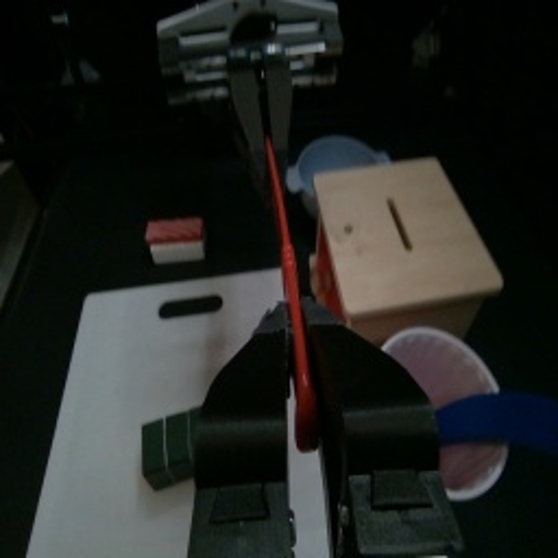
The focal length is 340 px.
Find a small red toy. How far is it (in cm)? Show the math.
Location: (171, 229)
Edges: (147, 243), (204, 238)
Size in pixels = √((204 − 147)² + (243 − 238)²) = 57 px
True size ≈ 6.9 cm
Depth = focal length × true size / size in pixels = 340 × 6.9 / 57 = 41.2 cm
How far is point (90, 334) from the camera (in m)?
0.378
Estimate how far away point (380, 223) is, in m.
0.299
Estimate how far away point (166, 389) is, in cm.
34.7
